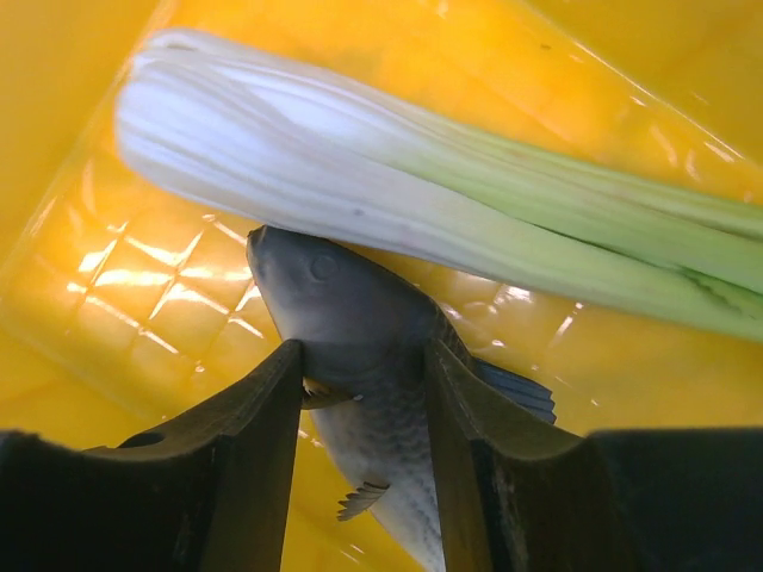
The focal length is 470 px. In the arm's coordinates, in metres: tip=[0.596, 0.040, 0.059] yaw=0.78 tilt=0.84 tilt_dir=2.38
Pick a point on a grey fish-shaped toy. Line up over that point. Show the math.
Grey fish-shaped toy: at (361, 322)
Going straight down, the gripper lands at: (365, 350)
Gap right in the image ≈ 0.000 m
Gap up in the image ≈ 0.010 m
Image right, in the arm's axes = (cos(yaw), sin(yaw)) = (cos(0.78), sin(0.78)) = (0.711, 0.703)
Image up, in the arm's axes = (-sin(yaw), cos(yaw)) = (-0.703, 0.711)
Move = gap right × image right + gap up × image up = 0.000 × (0.711, 0.703) + 0.010 × (-0.703, 0.711) = (-0.007, 0.007) m
New position = tip + move = (0.596, 0.040) + (-0.007, 0.007) = (0.589, 0.047) m
Distance to move = √((-0.007)² + 0.007²) = 0.010 m
Lined up before moving (within 0.02 m)? 0.010 < 0.02, so yes
